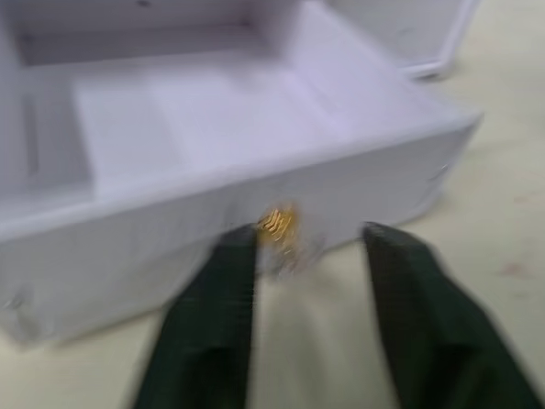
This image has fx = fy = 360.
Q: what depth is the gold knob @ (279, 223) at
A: ~98 millimetres
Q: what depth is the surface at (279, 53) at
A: ~207 millimetres
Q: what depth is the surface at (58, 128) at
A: ~154 millimetres
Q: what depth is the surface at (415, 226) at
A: ~146 millimetres
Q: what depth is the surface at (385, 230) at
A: ~90 millimetres
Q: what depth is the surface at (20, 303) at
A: ~88 millimetres
